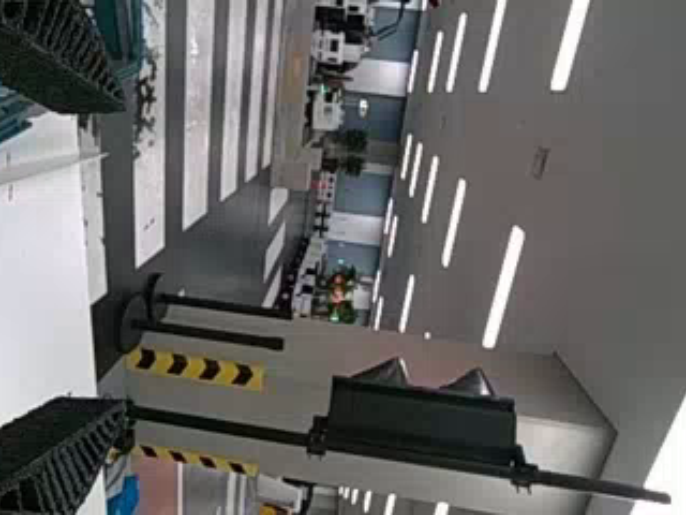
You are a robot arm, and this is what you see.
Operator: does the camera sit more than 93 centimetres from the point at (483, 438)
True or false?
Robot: True.
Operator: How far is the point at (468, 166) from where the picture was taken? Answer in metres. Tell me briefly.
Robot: The point at (468, 166) appears at a camera distance of 6.409 metres.
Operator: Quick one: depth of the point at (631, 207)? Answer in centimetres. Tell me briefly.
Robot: The distance from the camera to the point at (631, 207) is 272.4 centimetres.
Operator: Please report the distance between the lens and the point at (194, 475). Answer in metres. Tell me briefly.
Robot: The range from the camera to the point at (194, 475) is 4.573 metres.
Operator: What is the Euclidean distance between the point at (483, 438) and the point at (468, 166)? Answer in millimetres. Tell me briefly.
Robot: Taking depth into account, the point at (483, 438) and the point at (468, 166) are 5098 millimetres apart.
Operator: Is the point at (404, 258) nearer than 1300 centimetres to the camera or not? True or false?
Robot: True.
